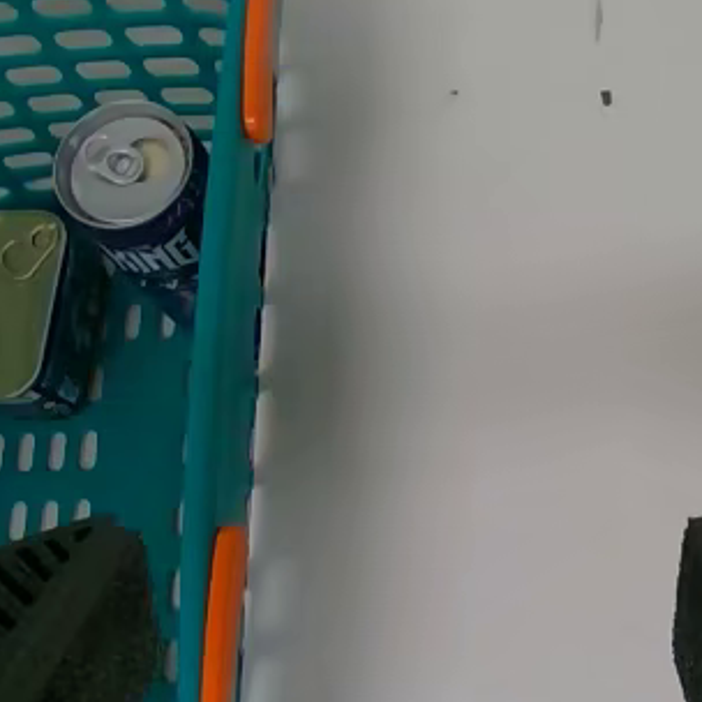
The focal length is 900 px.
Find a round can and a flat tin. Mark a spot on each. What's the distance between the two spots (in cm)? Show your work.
Round can: at (132, 167), depth: about 33.5 cm
Flat tin: at (5, 308), depth: about 44.5 cm
Difference across the image: about 11.1 cm
Depth difference = 44.5 - 33.5 = 11.0 cm
Straight-line distance = sqrt(difference across the image^2 + depth difference^2) = sqrt(11.1^2 + 11.0^2) = 15.6 cm
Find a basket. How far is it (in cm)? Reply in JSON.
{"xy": [218, 379], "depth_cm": 25.5}
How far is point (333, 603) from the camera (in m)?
0.302
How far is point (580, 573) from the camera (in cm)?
29.7
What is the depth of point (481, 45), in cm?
34.9
